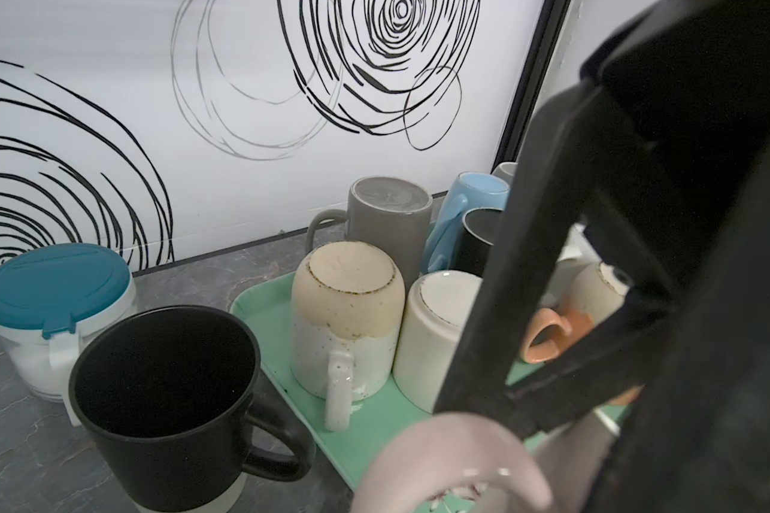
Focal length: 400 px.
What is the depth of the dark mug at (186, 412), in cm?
23.5
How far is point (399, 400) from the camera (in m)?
0.333
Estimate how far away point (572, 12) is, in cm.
64.5
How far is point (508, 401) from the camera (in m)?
0.088
